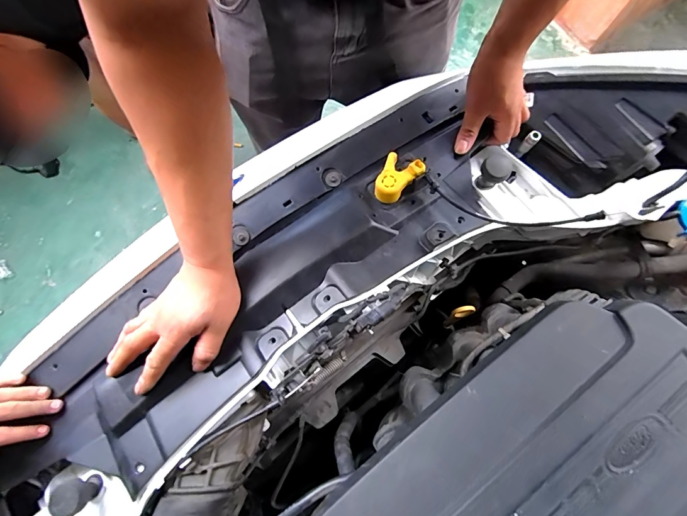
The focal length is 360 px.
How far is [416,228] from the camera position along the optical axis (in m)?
0.48

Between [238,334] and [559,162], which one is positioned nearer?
[238,334]

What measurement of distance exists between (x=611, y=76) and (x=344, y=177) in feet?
1.34

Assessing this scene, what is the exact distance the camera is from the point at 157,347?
400 mm

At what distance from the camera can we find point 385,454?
0.38 metres

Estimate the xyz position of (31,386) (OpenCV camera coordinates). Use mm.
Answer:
(-376, 154, 439)

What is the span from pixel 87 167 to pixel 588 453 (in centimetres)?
158.6

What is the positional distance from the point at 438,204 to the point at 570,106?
0.27 meters

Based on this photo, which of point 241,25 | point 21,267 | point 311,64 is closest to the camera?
point 241,25

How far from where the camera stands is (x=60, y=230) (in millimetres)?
1253

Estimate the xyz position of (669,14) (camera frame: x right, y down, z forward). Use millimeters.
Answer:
(1223, -913, 1370)

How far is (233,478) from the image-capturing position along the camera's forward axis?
1.381 feet

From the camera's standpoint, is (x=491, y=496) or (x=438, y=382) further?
(x=438, y=382)

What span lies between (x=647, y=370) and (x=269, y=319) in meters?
0.40

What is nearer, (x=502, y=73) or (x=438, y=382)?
(x=502, y=73)

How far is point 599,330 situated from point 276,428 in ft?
1.33

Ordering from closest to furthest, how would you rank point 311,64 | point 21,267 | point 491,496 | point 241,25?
point 491,496, point 241,25, point 311,64, point 21,267

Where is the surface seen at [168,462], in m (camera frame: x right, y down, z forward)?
(-0.195, 0.228, 0.405)

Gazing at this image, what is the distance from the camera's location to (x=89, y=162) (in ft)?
4.30

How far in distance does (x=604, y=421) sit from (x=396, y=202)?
0.32 meters

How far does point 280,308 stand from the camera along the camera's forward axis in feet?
1.48

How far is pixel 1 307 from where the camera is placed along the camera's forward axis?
1223 millimetres

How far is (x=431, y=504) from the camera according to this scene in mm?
343
